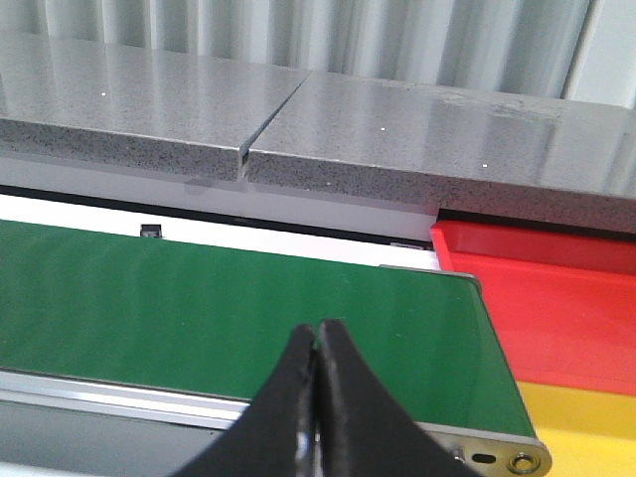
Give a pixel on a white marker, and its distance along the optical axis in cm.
I can't see the white marker here.

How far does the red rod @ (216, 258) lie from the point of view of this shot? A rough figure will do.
No red rod in view, so I can't say.

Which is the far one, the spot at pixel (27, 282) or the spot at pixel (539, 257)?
The spot at pixel (539, 257).

